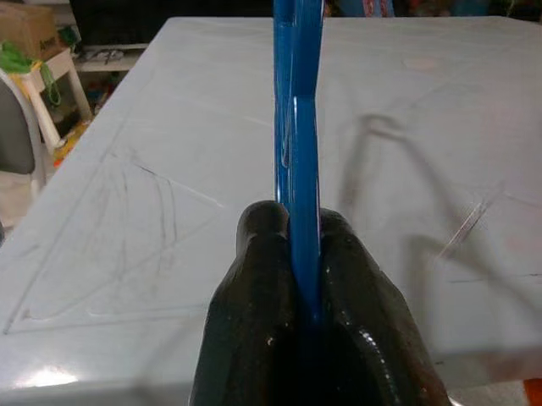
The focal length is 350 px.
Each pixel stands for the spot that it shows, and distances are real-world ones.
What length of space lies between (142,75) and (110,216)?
0.944ft

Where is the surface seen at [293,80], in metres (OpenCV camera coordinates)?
(0.004, -0.029, 0.081)

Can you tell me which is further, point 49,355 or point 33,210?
point 33,210

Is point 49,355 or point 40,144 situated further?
point 40,144

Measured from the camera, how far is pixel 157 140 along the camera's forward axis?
0.967ft

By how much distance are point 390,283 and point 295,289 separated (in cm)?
1.8

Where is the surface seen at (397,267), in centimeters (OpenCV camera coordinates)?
(6.5, 3.5, 18.3)

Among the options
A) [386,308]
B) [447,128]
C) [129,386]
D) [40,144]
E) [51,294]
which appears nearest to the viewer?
[386,308]

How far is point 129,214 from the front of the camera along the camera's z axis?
0.214m

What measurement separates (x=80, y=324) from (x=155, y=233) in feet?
0.206

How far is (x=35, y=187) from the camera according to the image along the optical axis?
56.3 centimetres

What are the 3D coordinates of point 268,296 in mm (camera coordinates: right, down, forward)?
(-1, 16, 60)

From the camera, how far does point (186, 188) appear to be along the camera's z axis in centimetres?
23.8

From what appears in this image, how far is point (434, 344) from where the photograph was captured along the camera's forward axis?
0.485 ft

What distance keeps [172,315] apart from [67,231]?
0.307ft

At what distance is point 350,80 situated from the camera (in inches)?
16.79

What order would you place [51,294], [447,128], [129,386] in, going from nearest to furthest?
[129,386] < [51,294] < [447,128]

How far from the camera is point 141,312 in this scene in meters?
0.158

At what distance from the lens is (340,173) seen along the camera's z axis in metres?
0.255

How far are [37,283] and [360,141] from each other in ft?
0.812

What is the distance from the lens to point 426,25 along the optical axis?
791 mm

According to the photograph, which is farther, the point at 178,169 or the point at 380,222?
the point at 178,169

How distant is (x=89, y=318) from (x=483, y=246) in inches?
8.23
